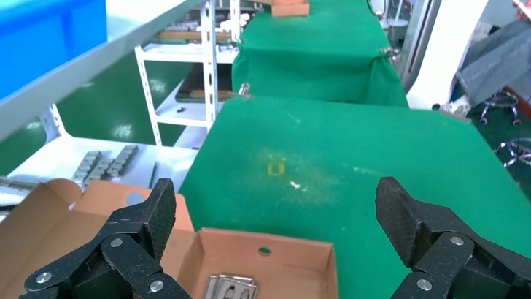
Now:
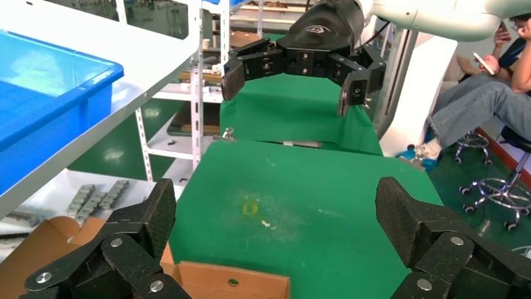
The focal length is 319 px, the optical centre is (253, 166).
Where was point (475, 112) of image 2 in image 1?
[512, 64]
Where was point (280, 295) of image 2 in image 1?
[321, 265]
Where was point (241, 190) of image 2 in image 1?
[263, 149]
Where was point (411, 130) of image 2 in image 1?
[437, 88]
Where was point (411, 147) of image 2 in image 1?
[436, 106]
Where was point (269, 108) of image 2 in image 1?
[286, 65]
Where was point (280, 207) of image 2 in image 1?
[310, 166]
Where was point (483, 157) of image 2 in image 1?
[511, 117]
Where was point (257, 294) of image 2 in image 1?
[293, 264]
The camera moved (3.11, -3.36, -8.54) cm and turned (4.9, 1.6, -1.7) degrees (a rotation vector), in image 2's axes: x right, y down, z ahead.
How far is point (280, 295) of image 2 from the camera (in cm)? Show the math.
Same point in image 1: (321, 265)
Lens distortion: small
Corrected for the turn = (321, 265) rotated by (-4.9, -1.6, 1.7) degrees = (310, 297)
Shift in x = 310 - 280 = 30 px
Pixels from centre = 310 - 253 = 57 px
Depth = (focal length * move right - pixels from centre * move ahead) / shift = (319 * 3.11 - 57 * (-8.54)) / 30 = (992.09 - (-486.78)) / 30 = 1478.87 / 30 = 49.3 cm
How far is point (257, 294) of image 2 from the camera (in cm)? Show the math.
Same point in image 1: (293, 264)
Lens distortion: small
Corrected for the turn = (293, 264) rotated by (-4.9, -1.6, 1.7) degrees = (282, 295)
Shift in x = 282 - 257 = 25 px
Pixels from centre = 282 - 253 = 29 px
Depth = (focal length * move right - pixels from centre * move ahead) / shift = (319 * 3.11 - 29 * (-8.54)) / 25 = (992.09 - (-247.66)) / 25 = 1239.75 / 25 = 49.6 cm
